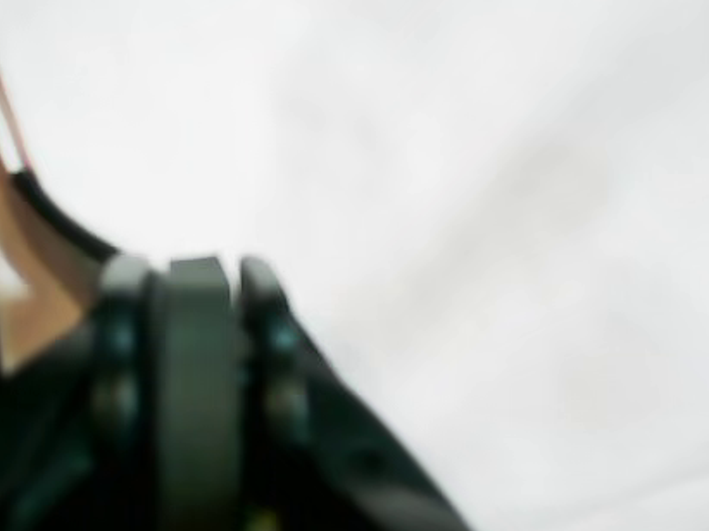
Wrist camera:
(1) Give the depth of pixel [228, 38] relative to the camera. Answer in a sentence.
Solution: In camera coordinates, pixel [228, 38] has a depth of 17.0 centimeters.
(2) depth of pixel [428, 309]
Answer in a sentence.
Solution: Pixel [428, 309] appears at a camera distance of 17.1 centimeters.
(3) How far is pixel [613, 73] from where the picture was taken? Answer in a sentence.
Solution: The estimated depth of pixel [613, 73] from the camera is 18.0 centimeters.
